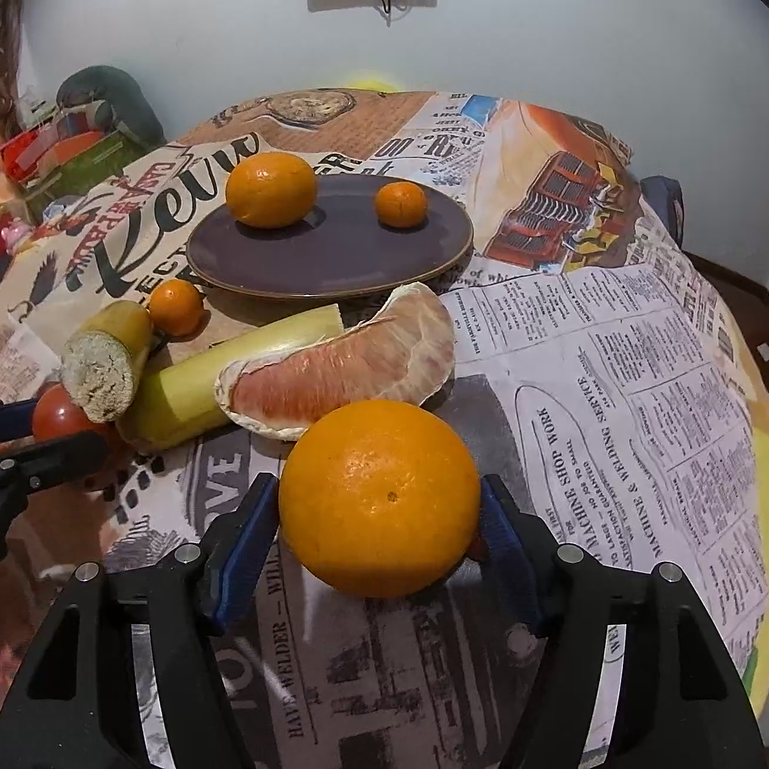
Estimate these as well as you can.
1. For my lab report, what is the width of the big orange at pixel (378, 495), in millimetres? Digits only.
59
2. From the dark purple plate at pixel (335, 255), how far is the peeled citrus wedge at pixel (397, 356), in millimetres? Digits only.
113
